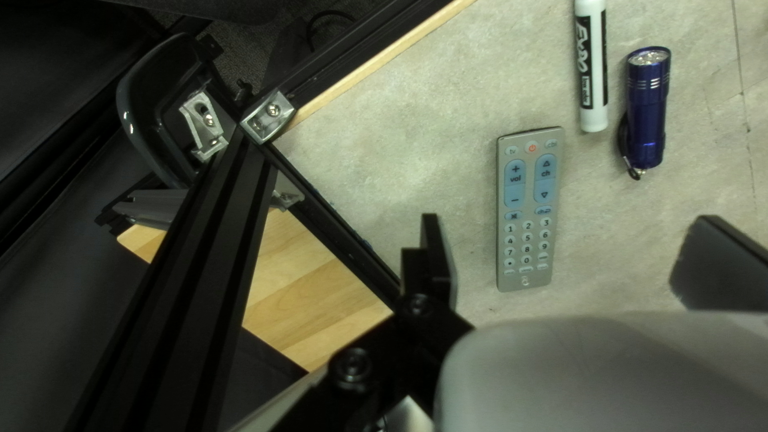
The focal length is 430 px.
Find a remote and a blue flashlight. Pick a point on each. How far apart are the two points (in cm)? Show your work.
Remote: pixel (532, 147), depth ≈ 30.7 cm
Blue flashlight: pixel (649, 60), depth ≈ 27.7 cm
Offset in the image plane ≈ 8.4 cm
Depth offset = 30.7 − 27.7 = 3.0 cm
Straight-line distance = √(offset in the image plane² + depth offset²) = √(8.4² + 3.0²) = 8.9 cm
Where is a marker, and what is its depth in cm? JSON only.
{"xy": [596, 90], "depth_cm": 28.7}
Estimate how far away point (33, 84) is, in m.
0.673
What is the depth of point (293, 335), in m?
0.436
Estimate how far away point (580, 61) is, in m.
0.282
